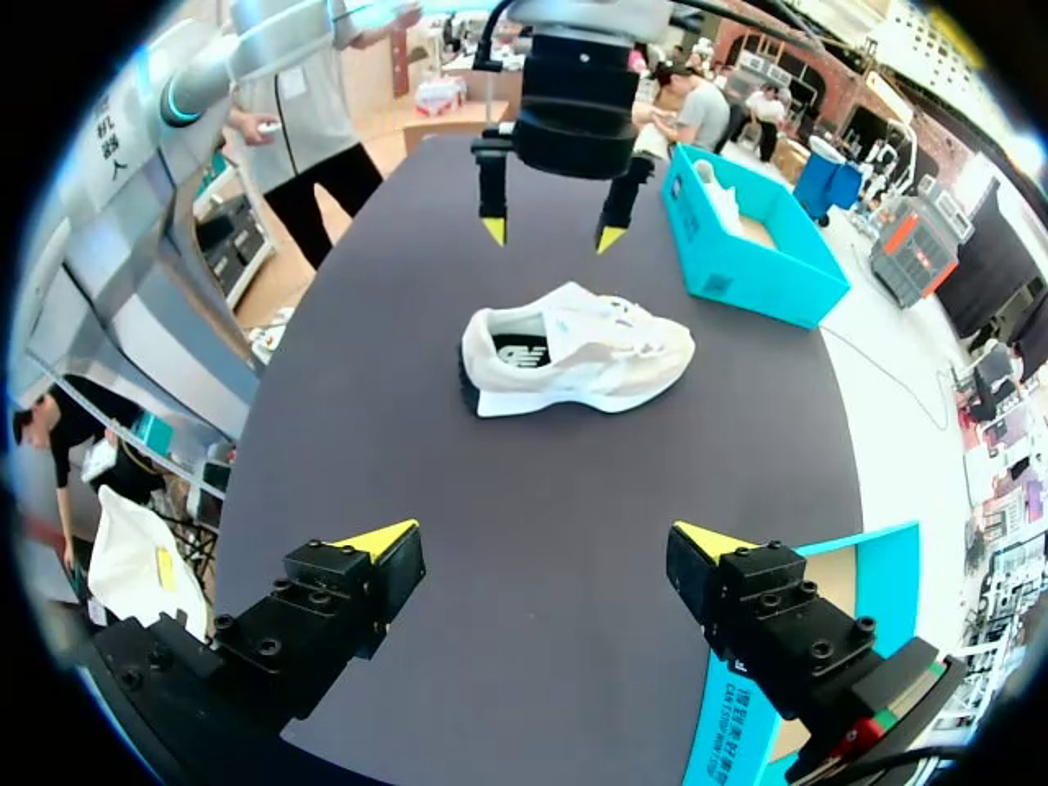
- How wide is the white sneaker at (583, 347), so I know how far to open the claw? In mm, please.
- 130 mm, roughly.
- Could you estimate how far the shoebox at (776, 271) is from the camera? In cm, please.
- About 43.0 cm from the camera.
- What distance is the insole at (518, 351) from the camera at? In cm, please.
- The insole at (518, 351) sits about 38.7 cm away.
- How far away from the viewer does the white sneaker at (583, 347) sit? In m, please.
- 0.317 m.
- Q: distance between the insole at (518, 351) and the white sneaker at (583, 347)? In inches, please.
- Roughly 3.8 in.
